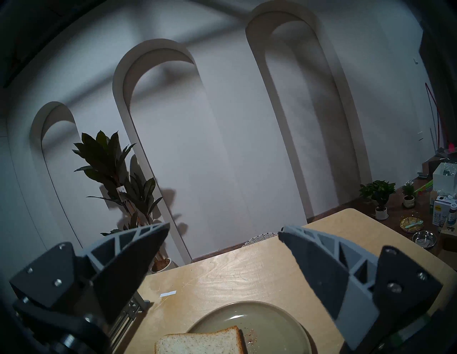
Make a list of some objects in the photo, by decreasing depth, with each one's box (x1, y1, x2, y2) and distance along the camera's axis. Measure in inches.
green potted plant: [360, 180, 396, 220]; 52.8 in
green potted plant: [73, 131, 176, 271]; 50.4 in
green ceramic plate: [188, 301, 312, 354]; 9.0 in
white bread slice: [154, 326, 244, 354]; 8.4 in

